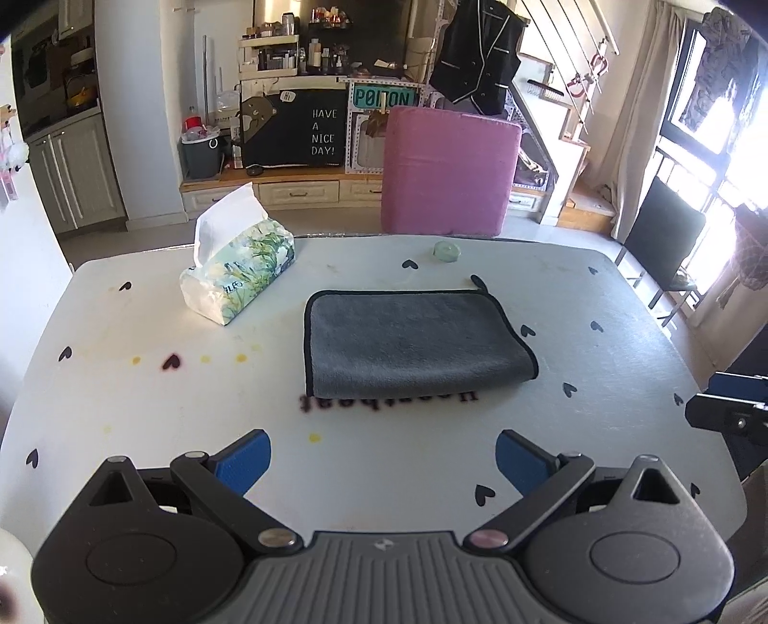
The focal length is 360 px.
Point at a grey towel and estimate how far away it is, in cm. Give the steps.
Pixel: (369, 345)
Edges: (304, 345), (525, 344)
Span in the image = √((525 - 304)² + (345 - 344)²) = 221 px
Actual span ≈ 29.5 cm
Distance = focal length · actual span / span in the image = 360 · 29.5 / 221 = 48.1 cm
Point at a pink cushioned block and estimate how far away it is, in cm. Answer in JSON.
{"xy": [449, 165], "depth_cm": 169.4}
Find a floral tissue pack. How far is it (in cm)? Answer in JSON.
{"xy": [230, 271], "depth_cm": 44.5}
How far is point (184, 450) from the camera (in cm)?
34.9
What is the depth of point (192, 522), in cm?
6.0
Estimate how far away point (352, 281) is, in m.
0.56
